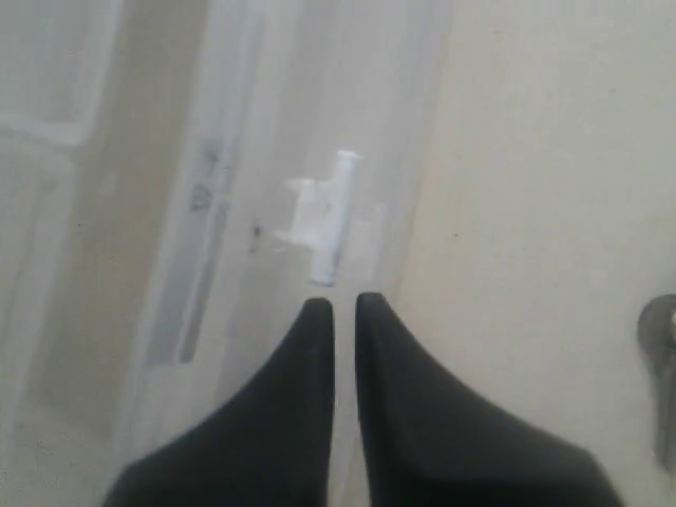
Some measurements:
How far does the camera sit from the surface at (525,188), in mm?

199

Say whether the surface at (256,435) sits closer to the lens than the surface at (664,136) does.

Yes.

What's the extra depth of the surface at (504,202) beyond the surface at (231,427), in mm?

131

Tell me the distance between the camera and the surface at (595,237). (Unit: mm)

183

what is distance of the surface at (600,87) to the camera
(Unit: mm)

193

How far does the surface at (231,427) sit from the surface at (595,237), in mm?

155

Quick check: how far is the surface at (525,188) from the surface at (600,87), in mm?

45

